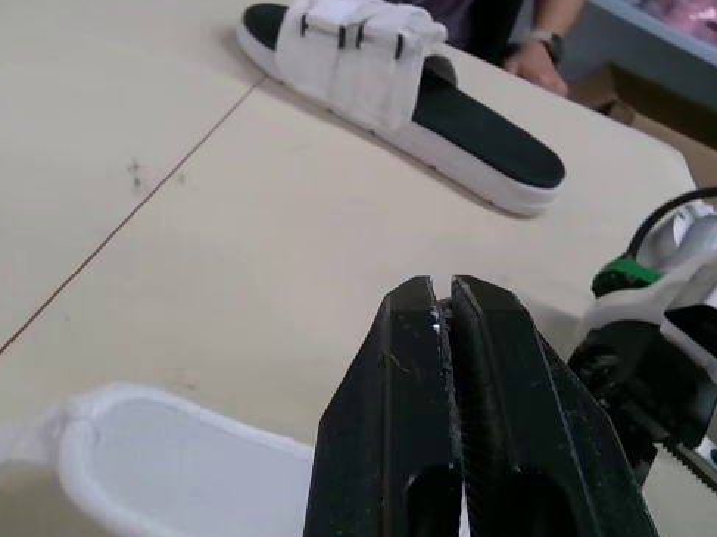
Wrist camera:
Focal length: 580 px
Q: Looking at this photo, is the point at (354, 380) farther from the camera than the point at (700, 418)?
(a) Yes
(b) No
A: b
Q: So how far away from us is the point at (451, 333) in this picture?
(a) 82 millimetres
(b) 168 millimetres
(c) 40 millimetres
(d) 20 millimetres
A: a
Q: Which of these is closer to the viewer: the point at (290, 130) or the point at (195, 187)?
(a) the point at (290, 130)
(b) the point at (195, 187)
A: b
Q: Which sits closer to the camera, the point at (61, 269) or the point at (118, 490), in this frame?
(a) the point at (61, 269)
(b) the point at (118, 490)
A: b
